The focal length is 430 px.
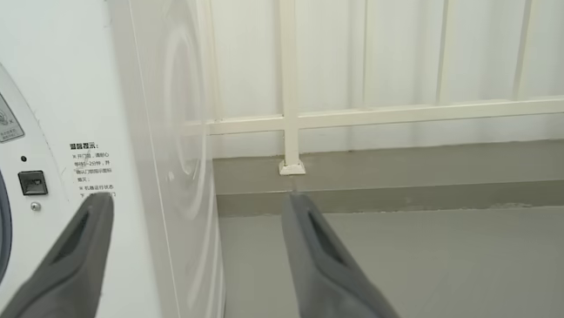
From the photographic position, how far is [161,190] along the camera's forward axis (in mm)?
375

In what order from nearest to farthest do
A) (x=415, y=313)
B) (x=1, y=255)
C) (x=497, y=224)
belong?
(x=1, y=255) < (x=415, y=313) < (x=497, y=224)

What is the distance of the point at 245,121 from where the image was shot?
112.3 centimetres

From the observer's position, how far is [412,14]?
3.828ft

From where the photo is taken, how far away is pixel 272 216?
1080 millimetres

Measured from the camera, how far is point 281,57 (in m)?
1.074

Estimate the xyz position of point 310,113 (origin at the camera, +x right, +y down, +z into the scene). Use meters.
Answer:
(0.072, -0.123, 1.193)

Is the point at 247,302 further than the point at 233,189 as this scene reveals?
No

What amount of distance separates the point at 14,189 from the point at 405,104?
1.096 metres

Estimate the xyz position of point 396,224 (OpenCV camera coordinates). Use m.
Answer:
(0.258, 0.150, 1.088)

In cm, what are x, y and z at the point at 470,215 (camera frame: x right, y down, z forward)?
(42.5, 12.8, 111.0)

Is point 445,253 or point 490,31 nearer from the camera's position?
point 445,253

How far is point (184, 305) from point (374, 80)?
0.925 metres

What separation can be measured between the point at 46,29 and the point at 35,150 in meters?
0.107

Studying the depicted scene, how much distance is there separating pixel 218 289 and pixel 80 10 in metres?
0.543

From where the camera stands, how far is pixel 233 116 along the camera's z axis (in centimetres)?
118.2

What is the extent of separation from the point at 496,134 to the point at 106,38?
126.7 cm

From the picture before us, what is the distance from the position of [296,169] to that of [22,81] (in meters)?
0.929

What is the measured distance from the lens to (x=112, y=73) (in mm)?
280

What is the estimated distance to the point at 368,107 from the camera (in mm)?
1225

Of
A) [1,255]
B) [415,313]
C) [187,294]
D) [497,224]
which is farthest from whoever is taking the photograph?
[497,224]

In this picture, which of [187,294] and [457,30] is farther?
[457,30]

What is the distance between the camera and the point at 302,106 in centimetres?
122.4
